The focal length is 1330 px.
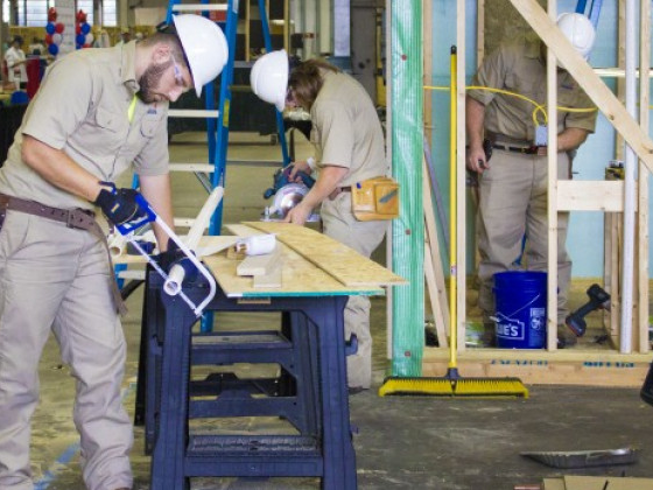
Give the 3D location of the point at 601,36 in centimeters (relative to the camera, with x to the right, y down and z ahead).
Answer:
(187, -142, 912)

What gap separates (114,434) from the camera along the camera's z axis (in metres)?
5.15

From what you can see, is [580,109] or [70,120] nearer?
[70,120]

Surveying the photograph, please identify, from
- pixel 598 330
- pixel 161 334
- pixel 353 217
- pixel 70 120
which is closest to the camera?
pixel 70 120

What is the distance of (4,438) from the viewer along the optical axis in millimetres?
4892

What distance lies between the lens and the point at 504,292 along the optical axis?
23.9 feet

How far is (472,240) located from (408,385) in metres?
2.65

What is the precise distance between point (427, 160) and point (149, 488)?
9.72 ft

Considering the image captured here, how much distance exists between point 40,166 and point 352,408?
99.7 inches

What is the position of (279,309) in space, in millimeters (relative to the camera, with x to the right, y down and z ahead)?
(-171, 234, 4818)

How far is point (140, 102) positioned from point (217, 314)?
176 inches

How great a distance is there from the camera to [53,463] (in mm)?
5810

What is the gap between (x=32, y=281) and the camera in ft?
15.9

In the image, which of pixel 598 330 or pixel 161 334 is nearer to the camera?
pixel 161 334

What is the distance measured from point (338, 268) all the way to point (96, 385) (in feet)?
3.40

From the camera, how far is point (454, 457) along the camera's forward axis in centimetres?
590

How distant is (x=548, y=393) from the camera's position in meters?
6.97

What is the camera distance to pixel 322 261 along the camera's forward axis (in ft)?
17.0

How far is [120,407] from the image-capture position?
5206 millimetres

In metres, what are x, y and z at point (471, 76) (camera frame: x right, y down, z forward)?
(0.99, -1.15, 9.08)

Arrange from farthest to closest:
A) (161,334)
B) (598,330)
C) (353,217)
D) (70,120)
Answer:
(598,330)
(353,217)
(161,334)
(70,120)

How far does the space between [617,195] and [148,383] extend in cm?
272

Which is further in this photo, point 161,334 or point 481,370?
point 481,370
